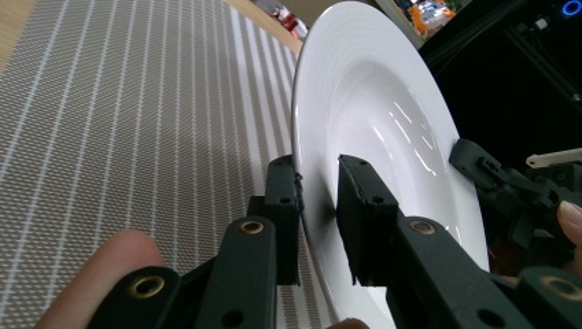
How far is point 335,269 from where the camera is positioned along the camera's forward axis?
0.095 metres

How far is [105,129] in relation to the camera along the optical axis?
16.6cm

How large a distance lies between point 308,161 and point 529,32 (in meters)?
1.618

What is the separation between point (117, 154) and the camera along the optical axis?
16.4 centimetres

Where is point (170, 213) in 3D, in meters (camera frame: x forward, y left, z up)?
(0.170, 0.069, -0.028)

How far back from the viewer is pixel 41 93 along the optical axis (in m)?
0.152

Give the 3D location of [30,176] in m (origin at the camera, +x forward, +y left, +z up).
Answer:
(0.131, 0.115, -0.005)

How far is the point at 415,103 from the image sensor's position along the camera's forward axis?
0.217 meters

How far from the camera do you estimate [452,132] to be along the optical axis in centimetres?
24.0

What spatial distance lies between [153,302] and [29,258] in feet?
0.343

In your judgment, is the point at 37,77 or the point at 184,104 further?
the point at 184,104

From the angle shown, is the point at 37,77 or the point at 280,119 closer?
the point at 37,77

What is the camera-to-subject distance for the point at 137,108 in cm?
18.9

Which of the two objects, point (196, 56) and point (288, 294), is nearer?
point (288, 294)

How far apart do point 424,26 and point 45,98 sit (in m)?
2.121

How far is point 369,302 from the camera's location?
11.2 cm

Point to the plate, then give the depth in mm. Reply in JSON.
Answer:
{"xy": [371, 103], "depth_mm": 199}

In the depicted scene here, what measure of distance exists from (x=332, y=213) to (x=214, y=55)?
0.751 feet
